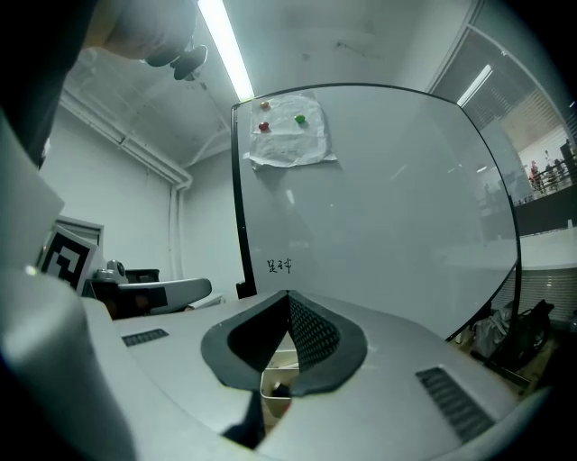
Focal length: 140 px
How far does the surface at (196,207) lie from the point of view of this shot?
224 cm

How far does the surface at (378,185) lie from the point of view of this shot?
27 cm

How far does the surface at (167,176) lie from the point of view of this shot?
191 cm

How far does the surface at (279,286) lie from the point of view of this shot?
26 cm

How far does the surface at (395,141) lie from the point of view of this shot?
28 cm

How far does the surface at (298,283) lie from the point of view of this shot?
26 cm

